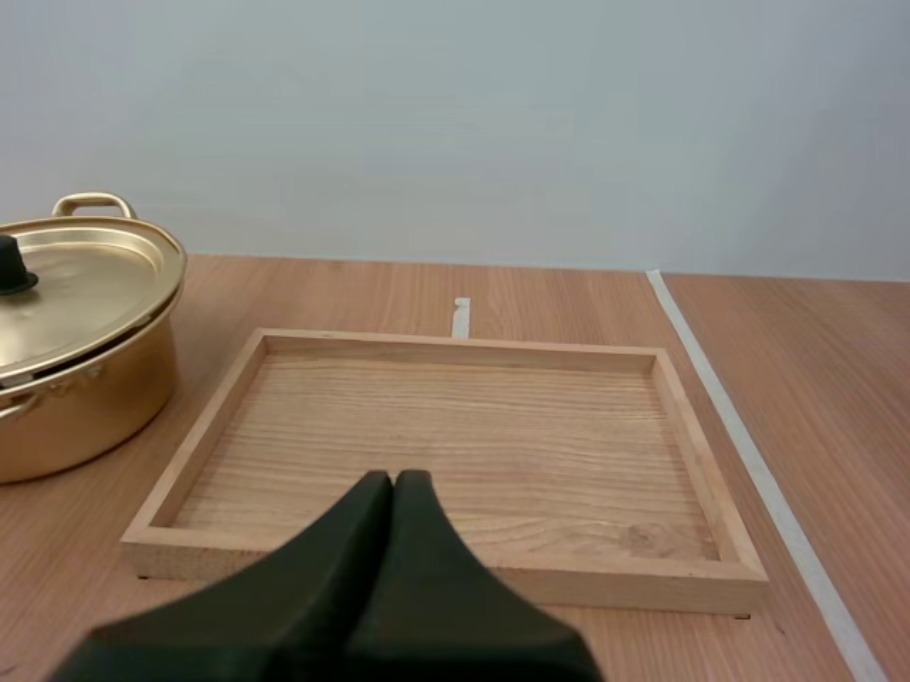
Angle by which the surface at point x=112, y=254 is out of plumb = 85 deg
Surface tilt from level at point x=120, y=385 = 76 deg
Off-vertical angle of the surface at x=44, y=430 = 12 deg
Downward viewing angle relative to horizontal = 35 deg
